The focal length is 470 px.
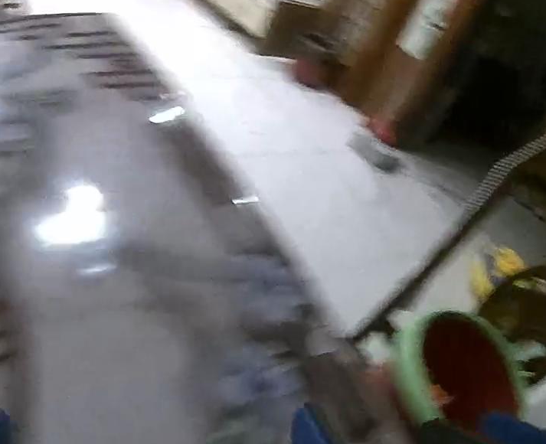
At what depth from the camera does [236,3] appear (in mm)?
2691

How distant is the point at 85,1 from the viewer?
2386 mm

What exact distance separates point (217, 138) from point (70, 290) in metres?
1.61

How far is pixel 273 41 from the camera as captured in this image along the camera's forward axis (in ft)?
8.69

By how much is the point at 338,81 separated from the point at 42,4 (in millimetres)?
1703

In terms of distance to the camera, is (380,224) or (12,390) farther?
(380,224)

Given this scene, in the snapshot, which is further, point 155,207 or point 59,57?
point 59,57

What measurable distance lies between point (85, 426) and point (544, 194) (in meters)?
3.38

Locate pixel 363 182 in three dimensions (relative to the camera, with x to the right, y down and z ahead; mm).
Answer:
(407, -180, 2086)

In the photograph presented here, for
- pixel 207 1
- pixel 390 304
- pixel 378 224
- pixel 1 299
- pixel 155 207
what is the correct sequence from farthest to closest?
pixel 207 1, pixel 378 224, pixel 390 304, pixel 155 207, pixel 1 299

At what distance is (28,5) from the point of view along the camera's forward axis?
7.037 feet

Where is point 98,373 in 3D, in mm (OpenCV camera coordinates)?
(-106, 94, 266)

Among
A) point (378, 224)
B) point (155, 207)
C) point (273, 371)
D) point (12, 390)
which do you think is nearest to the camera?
point (12, 390)

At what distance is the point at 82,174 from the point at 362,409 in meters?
0.30

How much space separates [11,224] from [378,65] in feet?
8.01

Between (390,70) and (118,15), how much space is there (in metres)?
1.50

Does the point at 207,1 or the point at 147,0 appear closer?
the point at 147,0

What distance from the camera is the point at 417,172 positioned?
7.916ft

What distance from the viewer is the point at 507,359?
1.961ft

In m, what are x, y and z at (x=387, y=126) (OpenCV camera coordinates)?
(0.579, -0.476, 2.278)

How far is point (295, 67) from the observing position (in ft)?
8.35

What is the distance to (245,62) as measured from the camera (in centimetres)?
249.2

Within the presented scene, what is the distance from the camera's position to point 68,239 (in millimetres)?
325
